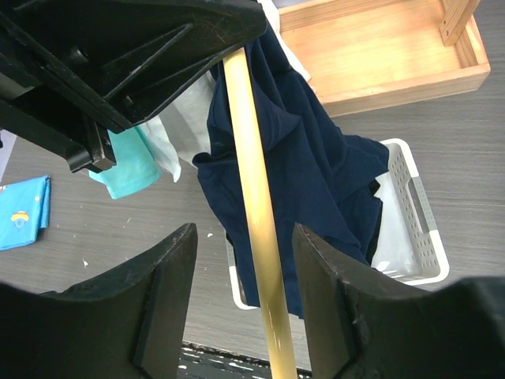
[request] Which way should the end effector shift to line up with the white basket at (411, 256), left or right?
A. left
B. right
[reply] B
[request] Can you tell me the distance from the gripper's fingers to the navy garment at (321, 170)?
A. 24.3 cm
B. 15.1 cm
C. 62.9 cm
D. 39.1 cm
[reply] A
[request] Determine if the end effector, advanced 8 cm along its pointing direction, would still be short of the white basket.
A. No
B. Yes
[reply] B
